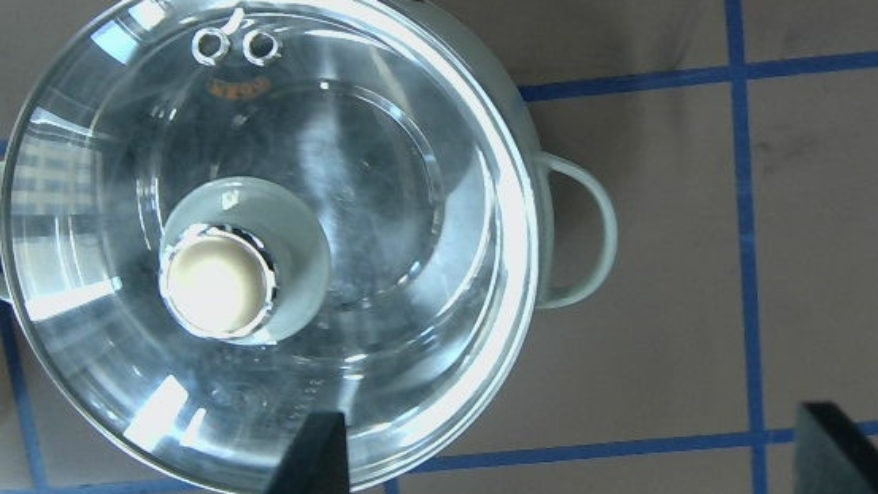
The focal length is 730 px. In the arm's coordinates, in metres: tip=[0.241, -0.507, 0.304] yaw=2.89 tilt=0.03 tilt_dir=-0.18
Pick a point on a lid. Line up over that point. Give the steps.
Lid: at (270, 219)
Where the gripper would land: (551, 241)
Gap right in the image ≈ -0.110 m
Gap up in the image ≈ 0.020 m
Image right, in the arm's axes = (cos(yaw), sin(yaw)) = (cos(2.89), sin(2.89)) = (-0.969, 0.249)
Image up, in the arm's axes = (-sin(yaw), cos(yaw)) = (-0.249, -0.969)
Move = gap right * image right + gap up * image up = -0.110 * (-0.969, 0.249) + 0.020 * (-0.249, -0.969) = (0.102, -0.047) m
New position = tip + move = (0.241, -0.507) + (0.102, -0.047) = (0.343, -0.554) m
Length of the move = sqrt(0.102^2 + (-0.047)^2) = 0.112 m
Lined up already (within 0.02 m)? 0.112 >= 0.02, so no
